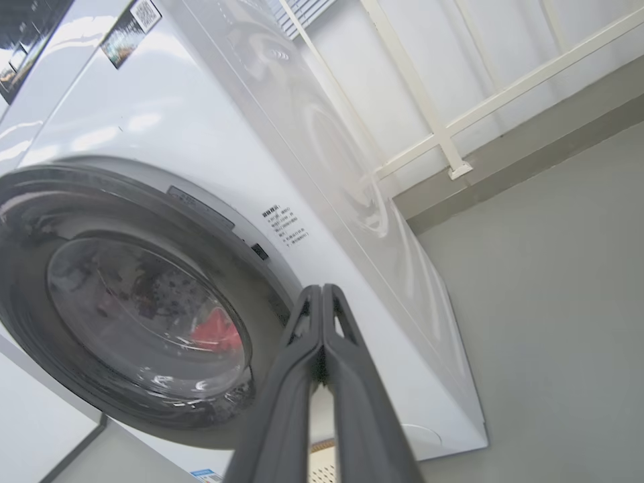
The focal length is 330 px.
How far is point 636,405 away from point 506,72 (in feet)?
3.013

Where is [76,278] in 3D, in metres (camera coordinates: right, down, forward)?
(-0.328, 0.049, 0.423)

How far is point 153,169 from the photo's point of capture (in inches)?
12.58

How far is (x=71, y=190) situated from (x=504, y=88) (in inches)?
43.83

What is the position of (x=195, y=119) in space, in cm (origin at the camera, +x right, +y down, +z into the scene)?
(-11.3, -10.9, 28.9)

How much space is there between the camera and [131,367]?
0.511 metres

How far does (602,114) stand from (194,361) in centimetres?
109.9

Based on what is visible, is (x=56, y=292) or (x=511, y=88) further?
(x=511, y=88)

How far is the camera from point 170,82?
27.9 cm

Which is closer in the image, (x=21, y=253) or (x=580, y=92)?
(x=21, y=253)

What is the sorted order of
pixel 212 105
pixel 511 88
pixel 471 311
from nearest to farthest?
pixel 212 105 → pixel 471 311 → pixel 511 88

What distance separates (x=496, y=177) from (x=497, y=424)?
2.214 ft

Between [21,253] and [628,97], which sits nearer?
[21,253]

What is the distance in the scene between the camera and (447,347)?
51.5cm

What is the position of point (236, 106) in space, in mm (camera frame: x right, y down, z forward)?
(-75, -118, 284)

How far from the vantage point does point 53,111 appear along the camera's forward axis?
1.012ft

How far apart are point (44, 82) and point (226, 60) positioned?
0.579 ft

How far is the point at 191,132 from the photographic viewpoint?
296 mm

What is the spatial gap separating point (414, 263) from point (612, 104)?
2.440ft

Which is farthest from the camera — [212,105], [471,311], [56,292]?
[471,311]

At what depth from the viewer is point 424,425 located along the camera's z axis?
45.2 cm

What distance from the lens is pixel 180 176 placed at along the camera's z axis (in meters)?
0.320

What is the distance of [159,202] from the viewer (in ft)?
0.941
